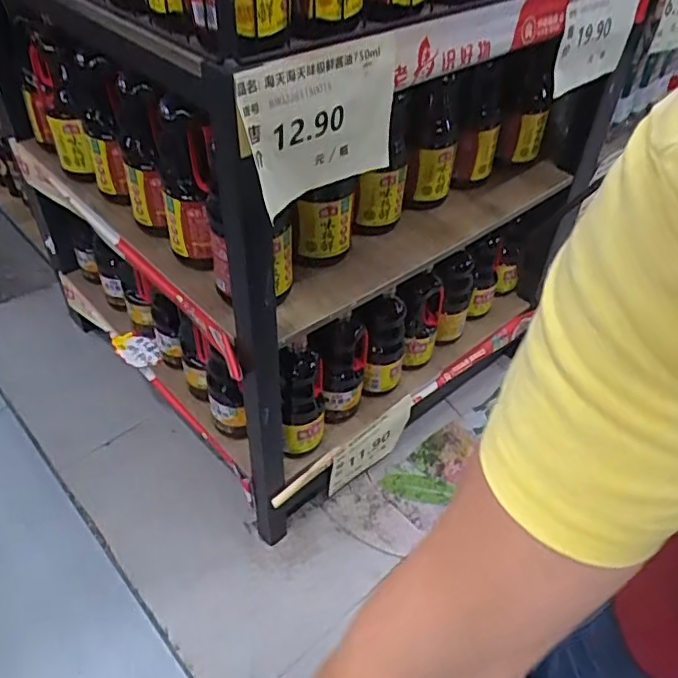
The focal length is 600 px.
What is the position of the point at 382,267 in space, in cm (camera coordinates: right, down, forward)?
(7.3, -12.0, 100.7)

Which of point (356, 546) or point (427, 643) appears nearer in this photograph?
point (427, 643)

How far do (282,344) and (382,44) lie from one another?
0.386 meters

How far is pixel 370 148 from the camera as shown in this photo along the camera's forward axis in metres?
0.753

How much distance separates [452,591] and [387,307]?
849 millimetres

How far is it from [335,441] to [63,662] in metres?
0.591

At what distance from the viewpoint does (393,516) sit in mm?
1251

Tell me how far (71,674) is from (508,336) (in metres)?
1.149

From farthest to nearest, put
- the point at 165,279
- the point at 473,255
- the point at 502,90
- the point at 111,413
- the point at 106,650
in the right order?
the point at 111,413 > the point at 473,255 > the point at 502,90 > the point at 106,650 > the point at 165,279

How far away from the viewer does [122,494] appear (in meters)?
1.299

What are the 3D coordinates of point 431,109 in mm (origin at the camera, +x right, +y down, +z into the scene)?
(164, -408, 1066)

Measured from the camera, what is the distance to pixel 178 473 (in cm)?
133.7

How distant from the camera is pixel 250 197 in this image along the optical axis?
25.15 inches

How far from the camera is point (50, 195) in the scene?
1.469 m

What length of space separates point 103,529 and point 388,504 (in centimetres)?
59.1

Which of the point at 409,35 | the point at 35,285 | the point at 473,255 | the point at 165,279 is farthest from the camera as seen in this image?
the point at 35,285

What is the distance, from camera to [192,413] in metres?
1.173

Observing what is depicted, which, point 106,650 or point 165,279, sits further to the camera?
point 106,650

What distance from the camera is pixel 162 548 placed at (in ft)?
3.907

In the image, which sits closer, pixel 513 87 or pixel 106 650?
pixel 106 650

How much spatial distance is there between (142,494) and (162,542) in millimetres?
137

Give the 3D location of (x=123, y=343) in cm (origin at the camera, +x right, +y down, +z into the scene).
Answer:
(-49.8, 1.0, 138.6)

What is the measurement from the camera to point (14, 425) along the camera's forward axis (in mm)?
1468
